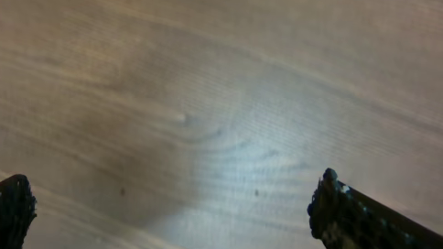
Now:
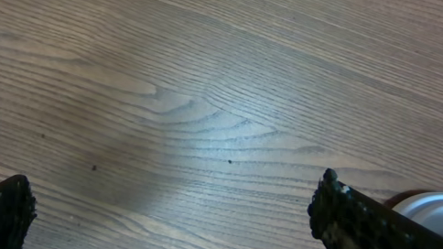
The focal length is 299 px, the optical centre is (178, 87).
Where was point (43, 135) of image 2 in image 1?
[76, 157]
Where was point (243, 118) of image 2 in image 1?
[271, 149]
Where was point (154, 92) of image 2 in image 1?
[183, 119]
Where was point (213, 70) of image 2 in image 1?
[242, 100]
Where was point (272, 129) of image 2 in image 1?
[301, 162]
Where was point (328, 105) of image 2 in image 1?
[359, 141]
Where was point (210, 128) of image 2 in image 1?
[238, 158]
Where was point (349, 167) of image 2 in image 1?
hidden
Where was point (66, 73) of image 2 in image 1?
[101, 98]
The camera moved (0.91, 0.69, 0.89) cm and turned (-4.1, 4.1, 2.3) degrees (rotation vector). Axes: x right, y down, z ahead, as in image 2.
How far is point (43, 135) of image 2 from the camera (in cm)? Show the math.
In image 1: (76, 157)
Lens distortion: small
Corrected for the turn = (76, 157) rotated by (4.1, -4.1, -2.3) degrees = (56, 141)
Disparity in x = 56 - 43 = 13 px
Pixels from centre = 56 - 178 = -122 px
Depth = (focal length · move right - pixels from centre · move ahead) / disparity = (299 · 0.91 - (-122) · 0.89) / 13 = (272.09 - (-108.58)) / 13 = 380.67 / 13 = 29.3 cm
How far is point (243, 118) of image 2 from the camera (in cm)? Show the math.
In image 1: (271, 149)
Lens distortion: small
Corrected for the turn = (271, 149) rotated by (4.1, -4.1, -2.3) degrees = (249, 123)
Disparity in x = 249 - 243 = 6 px, too small to triangulate
Depth by eye ≈ 30.9 cm
